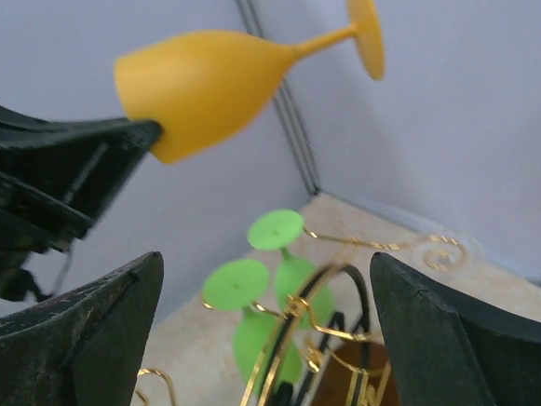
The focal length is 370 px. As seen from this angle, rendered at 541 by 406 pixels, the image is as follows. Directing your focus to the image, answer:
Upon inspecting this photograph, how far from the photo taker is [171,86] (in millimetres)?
234

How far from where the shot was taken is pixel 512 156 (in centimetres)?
50.6

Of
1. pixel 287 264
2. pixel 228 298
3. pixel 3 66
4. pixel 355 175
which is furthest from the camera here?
pixel 355 175

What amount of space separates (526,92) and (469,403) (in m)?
0.491

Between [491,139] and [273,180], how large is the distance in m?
0.517

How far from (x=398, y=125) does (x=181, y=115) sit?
0.502m

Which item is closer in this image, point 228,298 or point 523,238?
point 228,298

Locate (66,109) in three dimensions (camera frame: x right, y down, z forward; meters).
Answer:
(-0.352, -0.161, 0.633)

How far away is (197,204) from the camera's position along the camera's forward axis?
2.727 ft

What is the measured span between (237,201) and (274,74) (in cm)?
64.8

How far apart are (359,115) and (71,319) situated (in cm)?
69.6

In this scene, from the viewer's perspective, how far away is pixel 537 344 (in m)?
0.057

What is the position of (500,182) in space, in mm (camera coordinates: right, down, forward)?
(350, -32, 545)

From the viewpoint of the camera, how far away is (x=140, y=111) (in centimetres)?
23.4

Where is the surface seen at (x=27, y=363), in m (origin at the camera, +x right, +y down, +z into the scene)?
(-0.044, 0.029, 0.065)

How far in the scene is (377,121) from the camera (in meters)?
0.683

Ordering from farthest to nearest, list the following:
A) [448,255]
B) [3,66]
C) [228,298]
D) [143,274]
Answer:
[448,255] > [3,66] > [228,298] > [143,274]

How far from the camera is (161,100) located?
23.4 cm

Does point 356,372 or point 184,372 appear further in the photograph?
point 184,372

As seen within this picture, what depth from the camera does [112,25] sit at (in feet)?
2.073

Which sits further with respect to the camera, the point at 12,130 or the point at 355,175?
the point at 355,175

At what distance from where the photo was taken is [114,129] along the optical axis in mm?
229

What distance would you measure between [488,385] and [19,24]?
715 millimetres
